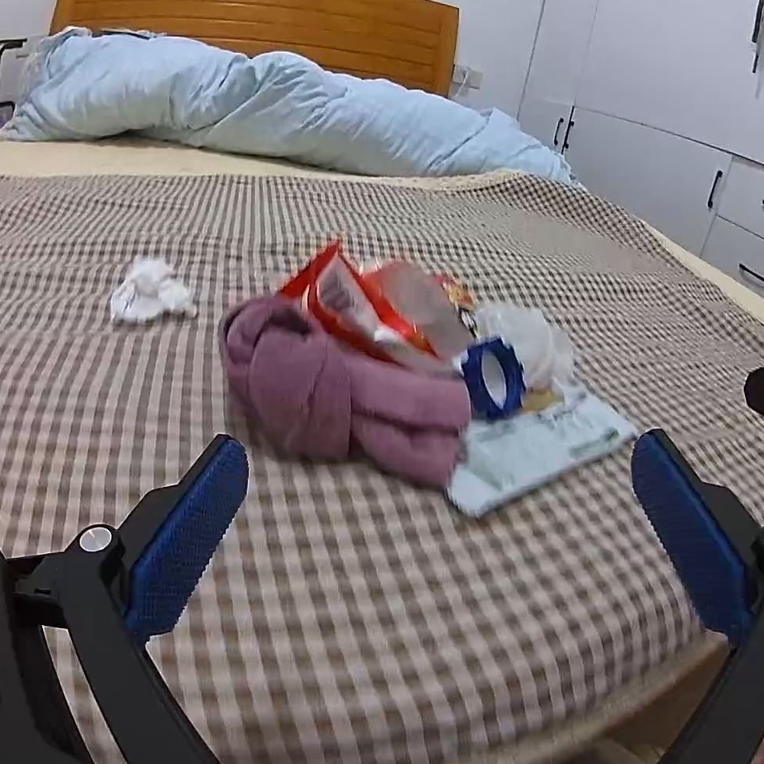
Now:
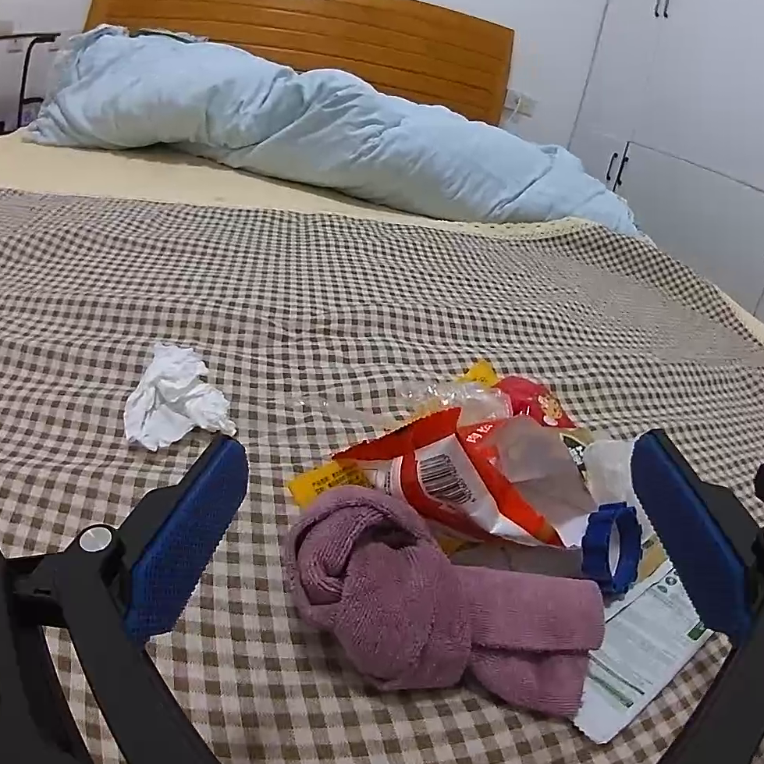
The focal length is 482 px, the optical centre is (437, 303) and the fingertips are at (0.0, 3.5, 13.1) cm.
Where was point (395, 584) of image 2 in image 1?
[290, 348]
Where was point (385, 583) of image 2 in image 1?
[283, 347]
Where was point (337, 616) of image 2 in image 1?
[249, 371]
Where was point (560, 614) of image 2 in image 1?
[432, 401]
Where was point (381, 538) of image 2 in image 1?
[284, 326]
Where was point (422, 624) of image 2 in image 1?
[309, 375]
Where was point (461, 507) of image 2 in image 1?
[351, 317]
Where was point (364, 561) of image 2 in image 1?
[271, 336]
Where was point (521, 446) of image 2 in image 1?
[409, 292]
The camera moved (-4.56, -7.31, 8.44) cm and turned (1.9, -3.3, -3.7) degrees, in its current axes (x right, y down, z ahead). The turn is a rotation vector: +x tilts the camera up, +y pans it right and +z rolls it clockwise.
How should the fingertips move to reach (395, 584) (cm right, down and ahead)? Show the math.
Same point in image 1: (290, 348)
Lens distortion: too large to triangulate
Depth by eye ~ 14.9 cm
Right of the camera ~ -1.5 cm
Down from the camera ~ 9.9 cm
Offset = (right, down, depth) - fingertips = (-1.5, 9.9, 14.9) - (0.0, 3.5, 13.1) = (-1.5, 6.4, 1.8) cm
Between the fingers? no
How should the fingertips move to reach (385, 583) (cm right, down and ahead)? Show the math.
Same point in image 1: (283, 347)
Lens distortion: too large to triangulate
Depth by eye ~ 14.9 cm
Right of the camera ~ -1.8 cm
Down from the camera ~ 9.9 cm
Offset = (right, down, depth) - fingertips = (-1.8, 9.9, 14.9) - (0.0, 3.5, 13.1) = (-1.8, 6.4, 1.8) cm
Between the fingers? no
